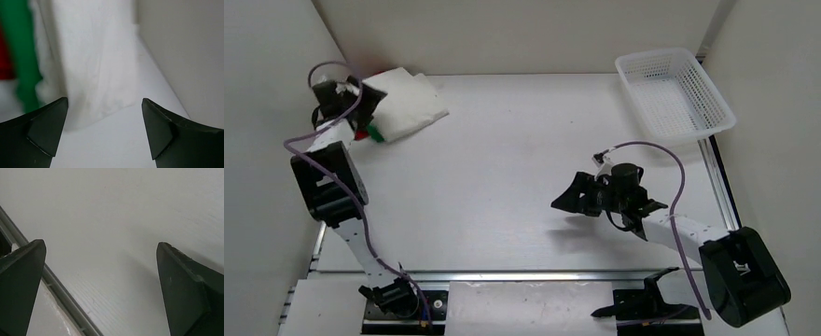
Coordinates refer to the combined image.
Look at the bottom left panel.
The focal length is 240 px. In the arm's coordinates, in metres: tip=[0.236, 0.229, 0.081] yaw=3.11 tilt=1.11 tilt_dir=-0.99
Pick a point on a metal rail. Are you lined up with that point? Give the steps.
Metal rail: at (61, 294)
Going straight down, the gripper lands at: (164, 239)
Error right in the picture ≈ -0.176 m
Error up in the picture ≈ -0.100 m
Picture right, in the arm's axes = (cos(yaw), sin(yaw)) = (cos(3.11), sin(3.11)) = (-1.000, 0.032)
Picture up, in the arm's axes = (-sin(yaw), cos(yaw)) = (-0.032, -1.000)
Move = error right * picture right + error up * picture up = -0.176 * (-1.000, 0.032) + (-0.100) * (-0.032, -1.000) = (0.179, 0.094) m
Goal = tip + move = (0.236, 0.229) + (0.179, 0.094) = (0.415, 0.323) m
Length of the move = sqrt(0.179^2 + 0.094^2) = 0.202 m
Lined up (within 0.02 m)? 0.202 >= 0.02, so no
